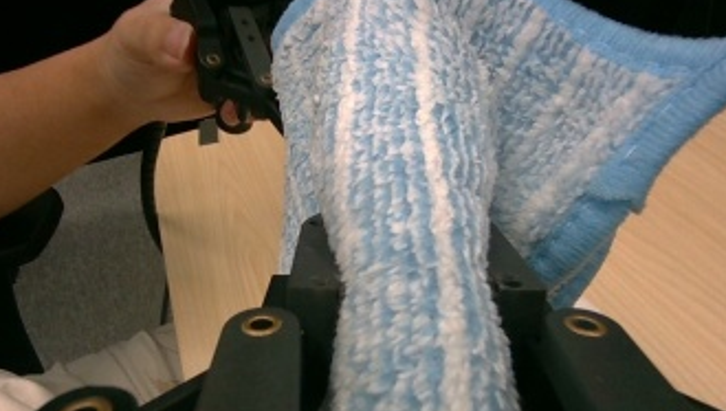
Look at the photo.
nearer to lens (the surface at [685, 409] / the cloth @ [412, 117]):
surface at [685, 409]
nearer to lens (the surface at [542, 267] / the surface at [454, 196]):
surface at [454, 196]
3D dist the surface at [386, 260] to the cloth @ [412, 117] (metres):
0.029
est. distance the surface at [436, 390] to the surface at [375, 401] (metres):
0.008
